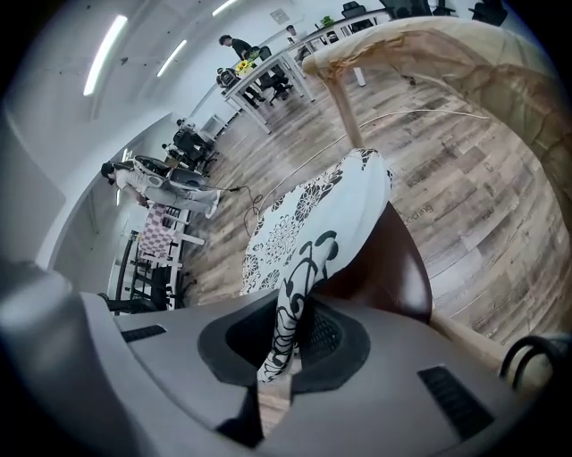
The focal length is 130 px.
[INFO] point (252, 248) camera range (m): 0.382
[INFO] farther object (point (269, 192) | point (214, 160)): point (214, 160)
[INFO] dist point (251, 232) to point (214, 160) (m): 2.972
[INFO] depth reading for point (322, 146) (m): 0.986
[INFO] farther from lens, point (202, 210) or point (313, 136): point (202, 210)
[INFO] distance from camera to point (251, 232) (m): 1.107
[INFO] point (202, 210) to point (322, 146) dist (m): 1.636
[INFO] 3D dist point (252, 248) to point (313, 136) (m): 1.183
